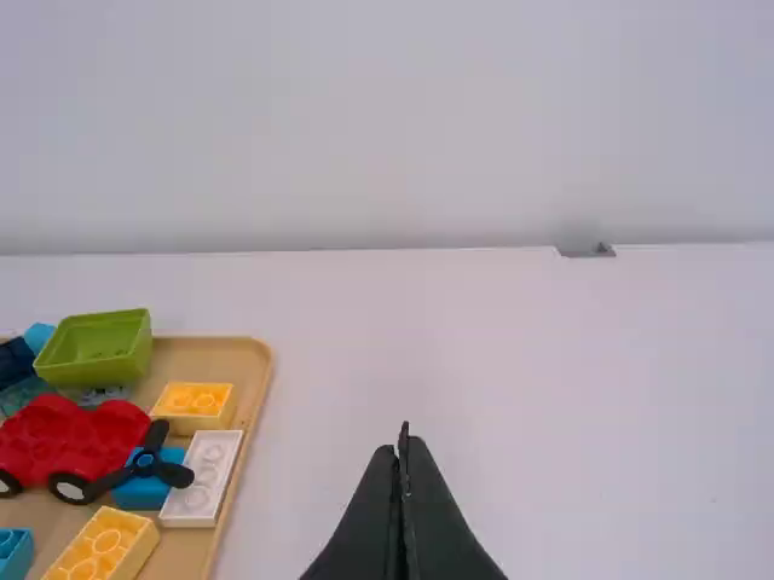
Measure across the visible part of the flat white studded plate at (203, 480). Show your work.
Actual size ~ 6.4 cm
Opposite edges: (184, 527), (215, 431)
Size in the image = sqrt((215 - 184)**2 + (527 - 431)**2) = 101 px
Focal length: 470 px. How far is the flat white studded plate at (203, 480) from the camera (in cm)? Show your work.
Depth = focal length * actual size / size in the image = 470 * 6.4 / 101 = 29.8 cm
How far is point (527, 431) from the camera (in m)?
0.34
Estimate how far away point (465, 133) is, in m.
0.53
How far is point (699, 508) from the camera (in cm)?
28.8
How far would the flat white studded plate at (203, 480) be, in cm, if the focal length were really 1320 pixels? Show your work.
Depth = focal length * actual size / size in the image = 1320 * 6.4 / 101 = 83.6 cm
